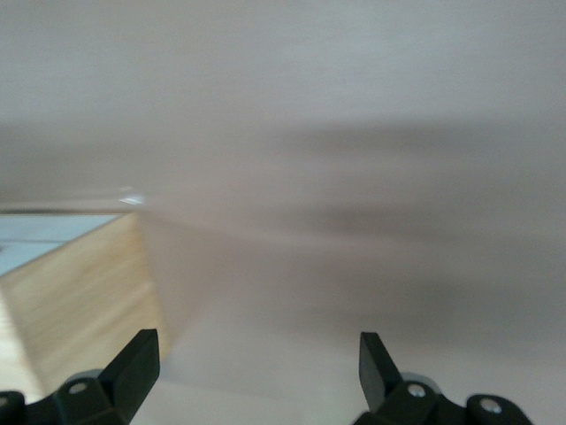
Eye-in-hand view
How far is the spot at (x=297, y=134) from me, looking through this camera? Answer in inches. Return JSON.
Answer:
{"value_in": 16.0}
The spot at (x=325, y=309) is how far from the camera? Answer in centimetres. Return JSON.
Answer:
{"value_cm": 48.2}
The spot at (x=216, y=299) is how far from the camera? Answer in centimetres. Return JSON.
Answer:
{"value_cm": 52.2}
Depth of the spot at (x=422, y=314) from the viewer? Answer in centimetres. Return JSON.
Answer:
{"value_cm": 45.0}
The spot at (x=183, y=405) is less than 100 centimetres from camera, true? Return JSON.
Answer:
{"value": true}
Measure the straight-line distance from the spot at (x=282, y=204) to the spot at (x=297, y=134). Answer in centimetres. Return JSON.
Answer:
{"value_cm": 9.1}
